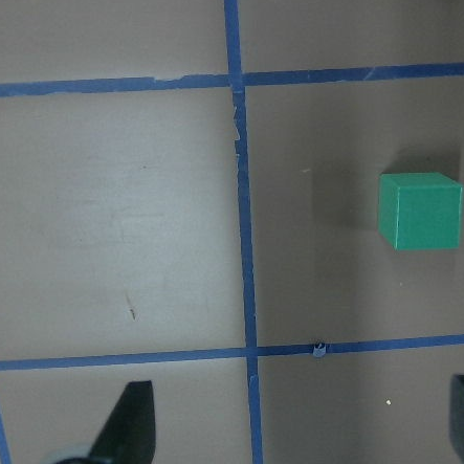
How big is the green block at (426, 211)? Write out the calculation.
Actual size ≈ 6.4 cm
Edge pixels: (378, 211), (462, 211)
Apparent size = 462 - 378 = 84 px
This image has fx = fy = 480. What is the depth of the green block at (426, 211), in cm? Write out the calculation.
Depth = focal length × actual size / apparent size = 480 × 6.4 / 84 = 36.6 cm
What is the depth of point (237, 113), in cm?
38.4
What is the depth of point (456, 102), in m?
0.387
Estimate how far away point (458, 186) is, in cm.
36.1
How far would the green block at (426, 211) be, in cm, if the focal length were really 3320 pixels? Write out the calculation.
Depth = focal length × actual size / apparent size = 3320 × 6.4 / 84 = 253.0 cm
